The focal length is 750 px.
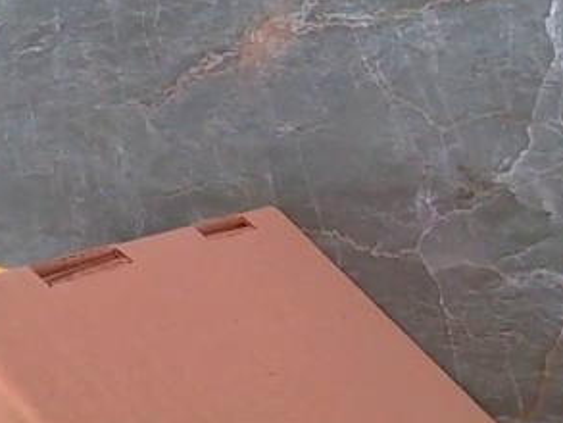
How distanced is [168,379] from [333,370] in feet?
0.132

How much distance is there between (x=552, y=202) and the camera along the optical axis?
0.154 meters

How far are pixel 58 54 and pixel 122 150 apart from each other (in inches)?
1.28

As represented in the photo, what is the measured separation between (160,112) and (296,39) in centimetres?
4.2

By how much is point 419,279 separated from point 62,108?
0.108 metres

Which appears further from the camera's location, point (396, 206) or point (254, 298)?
point (396, 206)

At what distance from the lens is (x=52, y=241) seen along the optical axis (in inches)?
8.45

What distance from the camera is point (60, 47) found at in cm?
20.2

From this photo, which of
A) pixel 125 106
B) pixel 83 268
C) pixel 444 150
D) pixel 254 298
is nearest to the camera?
pixel 83 268

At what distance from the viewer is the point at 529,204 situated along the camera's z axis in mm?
156

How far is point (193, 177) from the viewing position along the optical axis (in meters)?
0.190

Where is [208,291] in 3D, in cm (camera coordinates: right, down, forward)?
(-1.3, 1.4, 13.3)

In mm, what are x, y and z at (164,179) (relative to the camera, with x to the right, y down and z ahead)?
(-31, -8, 194)

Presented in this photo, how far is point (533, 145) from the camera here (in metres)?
0.154

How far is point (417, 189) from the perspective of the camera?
165 millimetres

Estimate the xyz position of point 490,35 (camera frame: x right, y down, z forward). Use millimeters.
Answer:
(41, -35, 154)

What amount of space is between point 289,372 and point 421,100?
0.067 metres

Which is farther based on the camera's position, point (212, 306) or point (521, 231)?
point (521, 231)

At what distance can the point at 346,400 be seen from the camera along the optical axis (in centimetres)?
13.4

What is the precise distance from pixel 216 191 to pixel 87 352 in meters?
0.089

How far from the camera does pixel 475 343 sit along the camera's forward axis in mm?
164

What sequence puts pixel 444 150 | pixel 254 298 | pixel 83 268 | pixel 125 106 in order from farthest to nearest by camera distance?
pixel 125 106 → pixel 444 150 → pixel 254 298 → pixel 83 268

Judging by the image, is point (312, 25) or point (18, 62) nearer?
point (312, 25)
